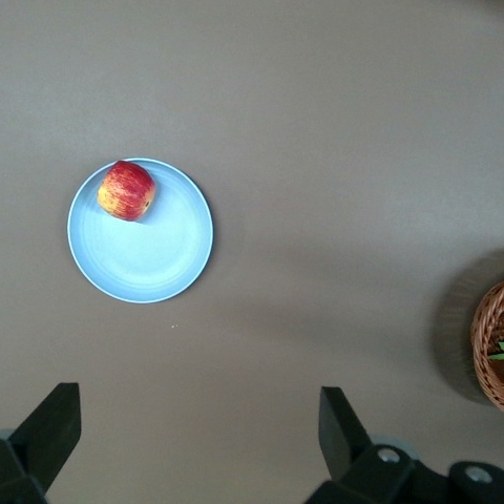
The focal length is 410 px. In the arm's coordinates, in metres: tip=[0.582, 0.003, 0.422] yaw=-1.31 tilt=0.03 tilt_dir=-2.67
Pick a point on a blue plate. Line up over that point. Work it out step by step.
Blue plate: at (146, 259)
Spot straight below the gripper: (217, 264)
Offset right in the image ≈ -0.101 m
Offset up in the image ≈ 0.008 m
Image right, in the arm's axes = (cos(yaw), sin(yaw)) = (cos(-1.31), sin(-1.31)) = (0.258, -0.966)
Image up, in the arm's axes = (-sin(yaw), cos(yaw)) = (0.966, 0.258)
Move = offset right × image right + offset up × image up = -0.101 × (0.258, -0.966) + 0.008 × (0.966, 0.258) = (-0.018, 0.100) m
Target = tip + move = (0.582, 0.003) + (-0.018, 0.100) = (0.564, 0.103) m
Distance to move = √((-0.018)² + 0.100²) = 0.102 m
Lined up to begin with (within 0.02 m)? 0.102 ≥ 0.02, so no
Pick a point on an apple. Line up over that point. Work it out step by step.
Apple: at (125, 194)
Spot straight below the gripper: (217, 264)
Offset right in the image ≈ -0.110 m
Offset up in the image ≈ 0.099 m
Image right, in the arm's axes = (cos(yaw), sin(yaw)) = (cos(-1.31), sin(-1.31)) = (0.258, -0.966)
Image up, in the arm's axes = (-sin(yaw), cos(yaw)) = (0.966, 0.258)
Move = offset right × image right + offset up × image up = -0.110 × (0.258, -0.966) + 0.099 × (0.966, 0.258) = (0.067, 0.132) m
Target = tip + move = (0.582, 0.003) + (0.067, 0.132) = (0.649, 0.135) m
Distance to move = √(0.067² + 0.132²) = 0.148 m
Lined up to begin with (within 0.02 m)? 0.148 ≥ 0.02, so no
